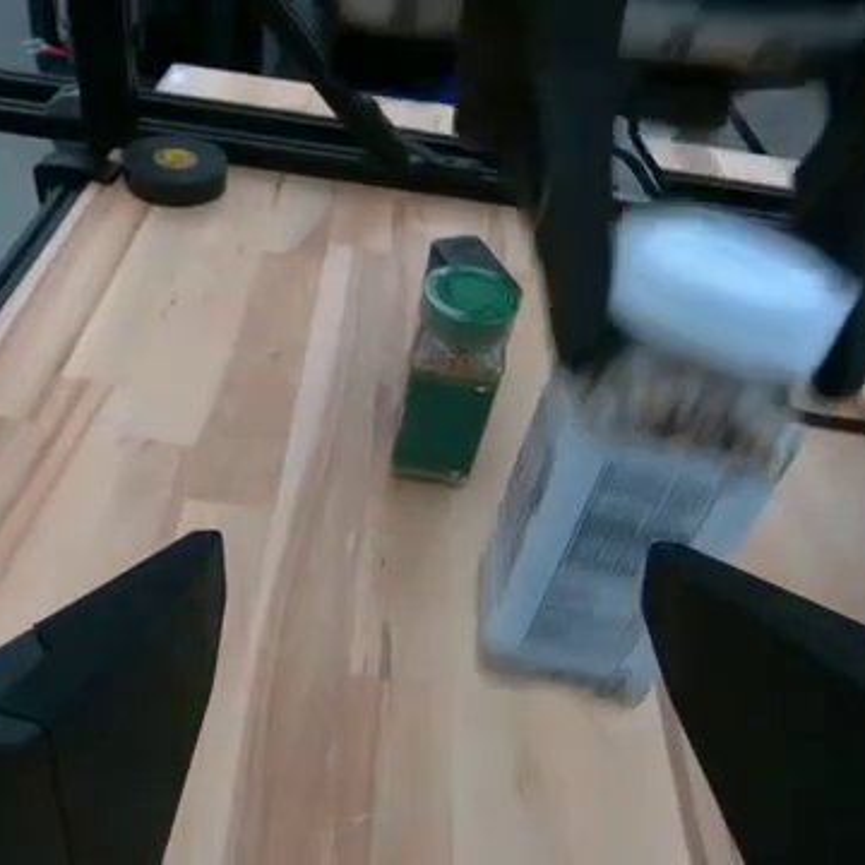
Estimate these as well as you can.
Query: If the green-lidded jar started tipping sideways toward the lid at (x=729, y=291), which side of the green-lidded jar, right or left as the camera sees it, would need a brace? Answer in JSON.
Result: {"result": "right"}
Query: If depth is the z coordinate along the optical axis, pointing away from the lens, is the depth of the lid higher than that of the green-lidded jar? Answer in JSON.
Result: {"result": "no"}
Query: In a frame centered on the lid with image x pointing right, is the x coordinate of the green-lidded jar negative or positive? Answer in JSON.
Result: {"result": "negative"}
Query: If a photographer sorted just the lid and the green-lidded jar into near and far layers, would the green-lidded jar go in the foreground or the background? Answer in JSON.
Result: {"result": "the background"}
